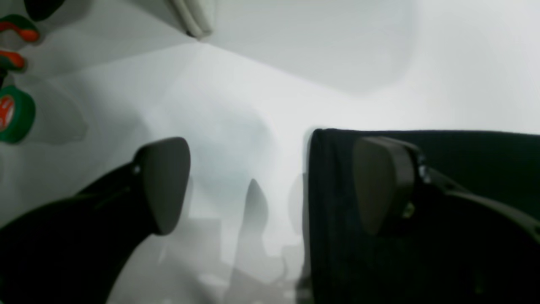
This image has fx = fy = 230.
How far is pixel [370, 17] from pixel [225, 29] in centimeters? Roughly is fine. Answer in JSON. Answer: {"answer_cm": 13}
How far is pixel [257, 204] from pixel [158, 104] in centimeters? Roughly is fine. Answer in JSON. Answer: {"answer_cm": 13}
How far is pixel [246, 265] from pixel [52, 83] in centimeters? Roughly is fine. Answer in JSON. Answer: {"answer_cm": 27}
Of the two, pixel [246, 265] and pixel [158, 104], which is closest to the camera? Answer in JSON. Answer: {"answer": "pixel [246, 265]"}
